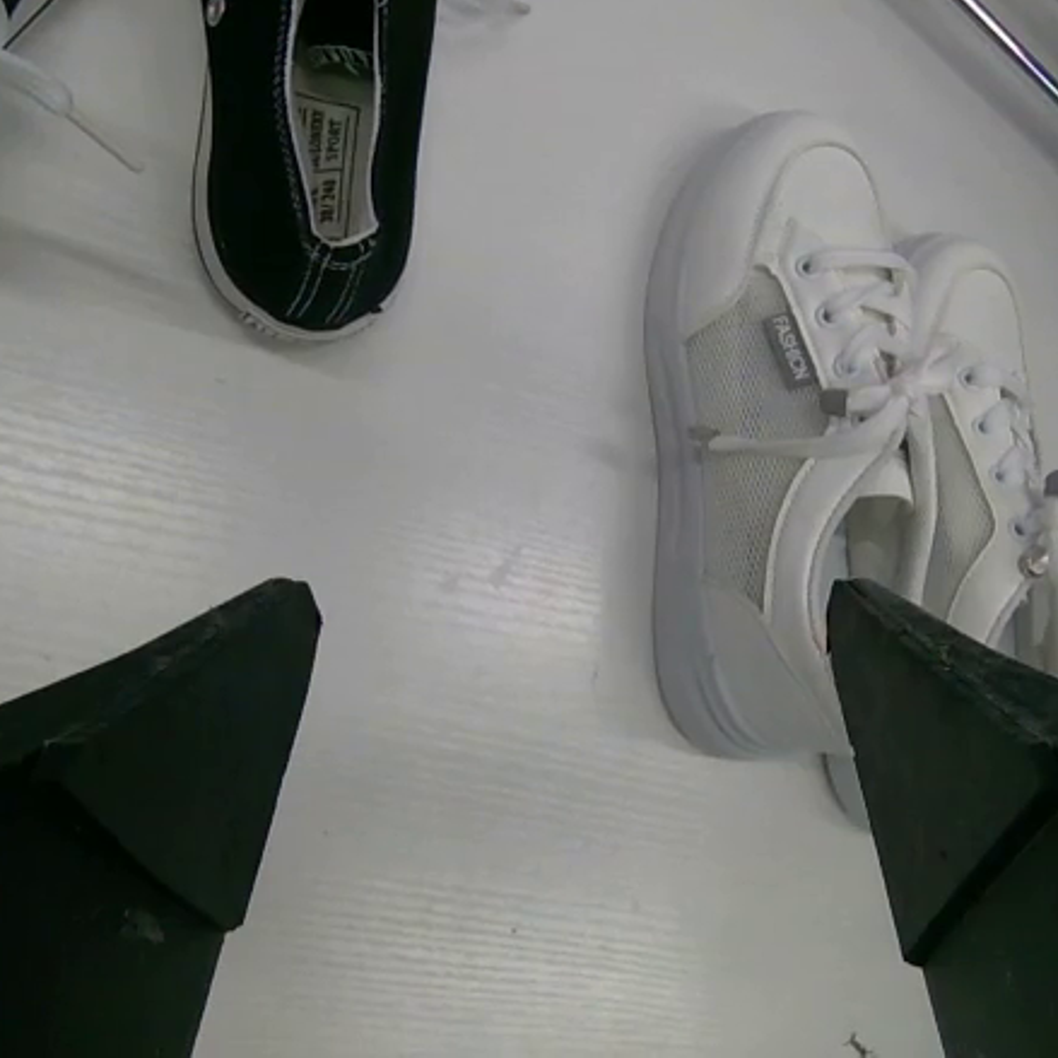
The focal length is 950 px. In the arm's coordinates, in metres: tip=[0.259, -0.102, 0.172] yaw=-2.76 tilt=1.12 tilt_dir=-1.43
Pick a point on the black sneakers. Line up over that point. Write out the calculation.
Black sneakers: at (300, 131)
Where the gripper would land: (352, 629)
Gap right in the image ~ -0.033 m
Gap up in the image ~ 0.125 m
Image right, in the arm's axes = (cos(yaw), sin(yaw)) = (cos(-2.76), sin(-2.76)) = (-0.928, -0.372)
Image up, in the arm's axes = (-sin(yaw), cos(yaw)) = (0.372, -0.928)
Move = gap right * image right + gap up * image up = -0.033 * (-0.928, -0.372) + 0.125 * (0.372, -0.928) = (0.077, -0.104) m
Goal = tip + move = (0.259, -0.102) + (0.077, -0.104) = (0.336, -0.206) m
Length of the move = sqrt(0.077**2 + (-0.104)**2) = 0.129 m
Lined up to begin with (within 0.02 m)? 0.129 >= 0.02, so no
